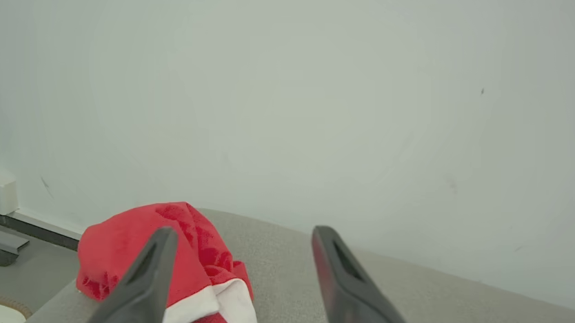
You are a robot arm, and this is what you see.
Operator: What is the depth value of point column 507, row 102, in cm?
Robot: 59.8 cm
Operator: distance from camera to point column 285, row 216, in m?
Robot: 0.701 m
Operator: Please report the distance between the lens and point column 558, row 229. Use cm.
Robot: 64.3 cm
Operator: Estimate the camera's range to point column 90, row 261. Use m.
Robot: 0.252 m
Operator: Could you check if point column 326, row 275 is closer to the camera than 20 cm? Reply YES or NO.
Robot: YES
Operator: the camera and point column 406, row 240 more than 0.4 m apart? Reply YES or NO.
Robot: YES
